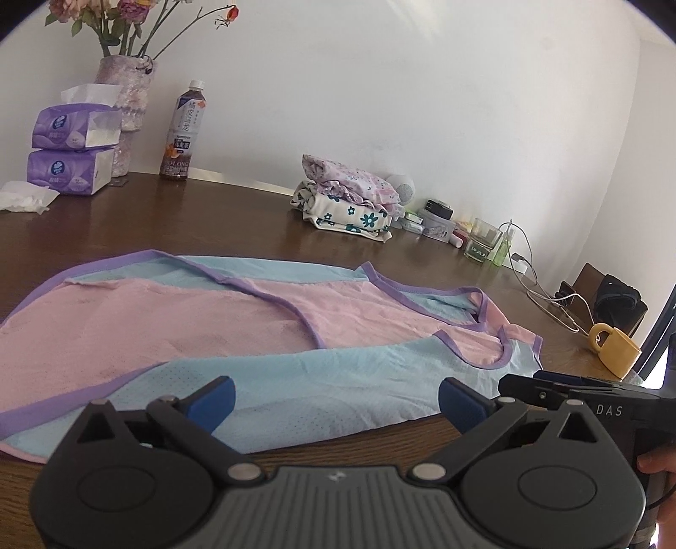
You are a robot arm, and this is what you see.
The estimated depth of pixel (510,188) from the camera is 928 mm.
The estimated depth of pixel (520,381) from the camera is 198 mm.
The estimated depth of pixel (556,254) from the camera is 1236 mm.
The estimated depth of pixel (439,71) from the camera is 632 mm.
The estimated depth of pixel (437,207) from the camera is 825 mm.
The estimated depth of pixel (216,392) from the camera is 114 mm.
